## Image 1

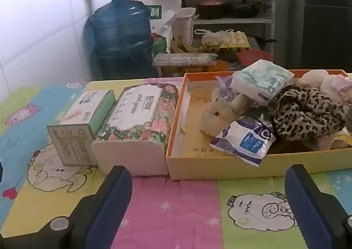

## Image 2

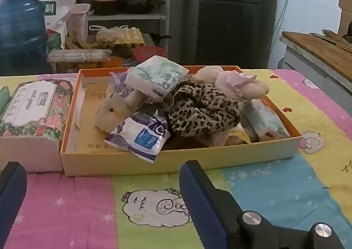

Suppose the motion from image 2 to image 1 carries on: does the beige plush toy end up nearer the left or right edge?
right

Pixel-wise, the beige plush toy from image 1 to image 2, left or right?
left

